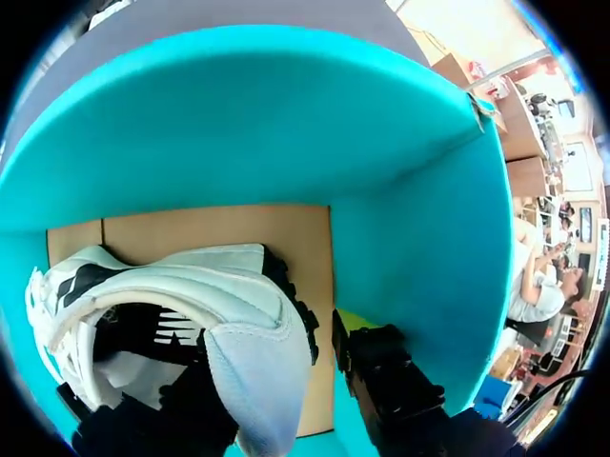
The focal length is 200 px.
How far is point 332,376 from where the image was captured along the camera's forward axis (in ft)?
0.543

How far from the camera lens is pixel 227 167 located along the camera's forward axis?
0.244 ft

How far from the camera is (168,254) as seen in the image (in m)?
0.134

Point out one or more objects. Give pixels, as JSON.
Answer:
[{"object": "box wall", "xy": [287, 125]}]

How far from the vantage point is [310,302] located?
0.160m

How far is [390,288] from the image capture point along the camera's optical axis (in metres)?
0.091

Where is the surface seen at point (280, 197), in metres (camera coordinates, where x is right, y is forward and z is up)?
(-0.015, 0.128, 0.023)

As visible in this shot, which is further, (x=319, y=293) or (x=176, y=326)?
(x=319, y=293)

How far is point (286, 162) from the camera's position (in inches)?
2.95

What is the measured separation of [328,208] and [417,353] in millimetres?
126

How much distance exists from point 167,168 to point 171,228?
0.290 feet

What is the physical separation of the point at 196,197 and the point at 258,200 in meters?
0.042

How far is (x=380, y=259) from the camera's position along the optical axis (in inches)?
3.91

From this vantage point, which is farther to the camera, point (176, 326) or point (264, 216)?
point (264, 216)

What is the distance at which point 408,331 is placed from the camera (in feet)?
0.242

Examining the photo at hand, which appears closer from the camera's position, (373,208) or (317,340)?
(373,208)

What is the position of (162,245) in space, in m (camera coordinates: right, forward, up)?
(-0.112, 0.133, -0.010)

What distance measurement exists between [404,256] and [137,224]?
189 mm
